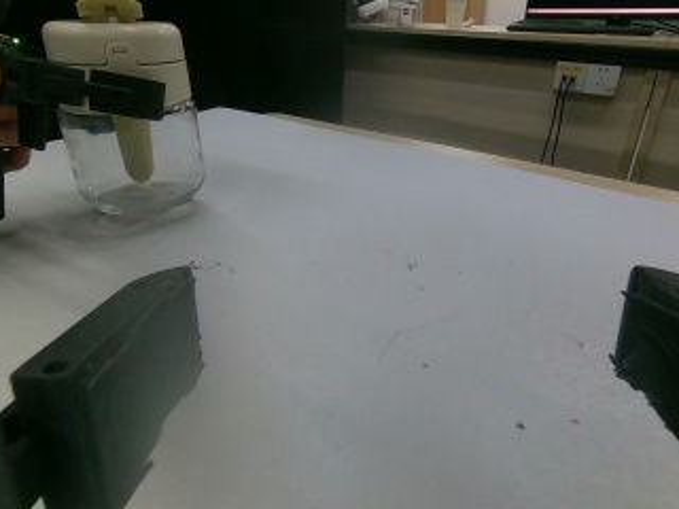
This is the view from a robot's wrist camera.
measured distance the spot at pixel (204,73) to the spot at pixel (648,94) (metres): 1.2
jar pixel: (134,149)
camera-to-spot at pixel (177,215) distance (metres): 0.3
